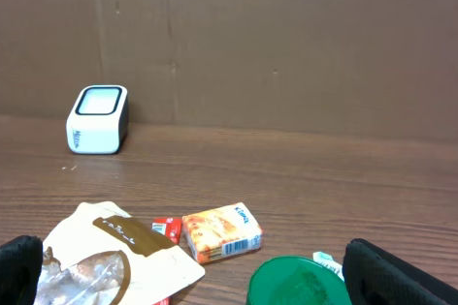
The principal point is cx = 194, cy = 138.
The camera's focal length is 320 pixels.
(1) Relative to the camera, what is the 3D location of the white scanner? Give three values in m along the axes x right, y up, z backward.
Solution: (-0.163, 0.031, -0.524)
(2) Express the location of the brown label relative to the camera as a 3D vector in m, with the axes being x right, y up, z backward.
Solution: (-0.065, -0.098, -0.319)
